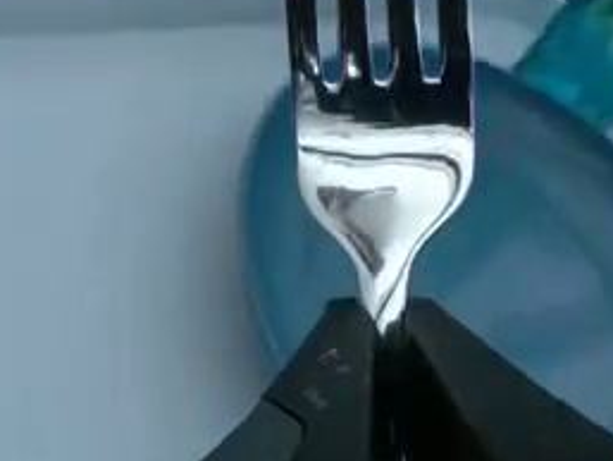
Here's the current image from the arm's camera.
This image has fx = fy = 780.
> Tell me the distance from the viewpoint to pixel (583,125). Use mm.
about 397 mm
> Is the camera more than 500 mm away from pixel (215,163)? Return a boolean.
false
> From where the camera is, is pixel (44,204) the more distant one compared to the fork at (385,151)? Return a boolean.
true
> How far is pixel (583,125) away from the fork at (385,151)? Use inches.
about 13 in
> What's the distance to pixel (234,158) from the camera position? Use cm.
about 31 cm
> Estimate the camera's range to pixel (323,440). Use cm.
about 7 cm
